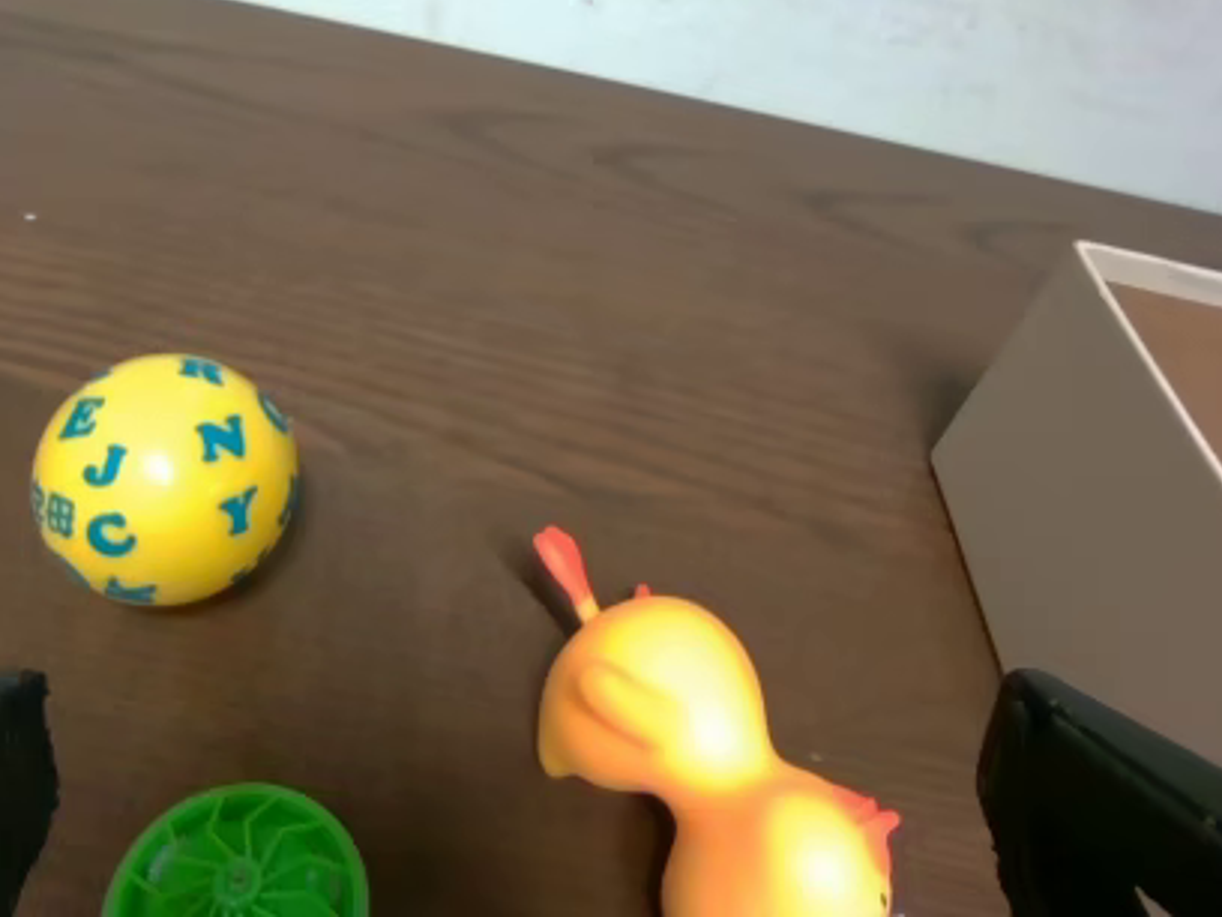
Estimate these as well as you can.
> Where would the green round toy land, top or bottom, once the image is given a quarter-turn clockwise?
top
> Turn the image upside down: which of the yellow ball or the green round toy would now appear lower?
the yellow ball
